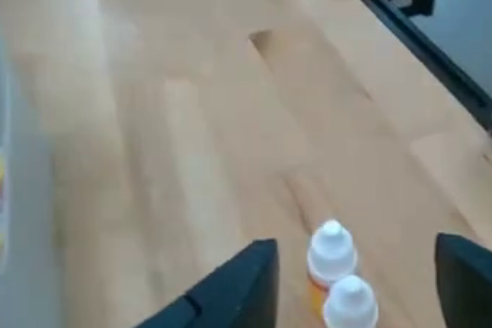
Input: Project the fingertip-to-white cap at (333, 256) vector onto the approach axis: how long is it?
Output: 3.9 cm
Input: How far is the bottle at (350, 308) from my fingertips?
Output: 4.1 cm
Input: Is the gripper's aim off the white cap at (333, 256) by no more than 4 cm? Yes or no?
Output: yes
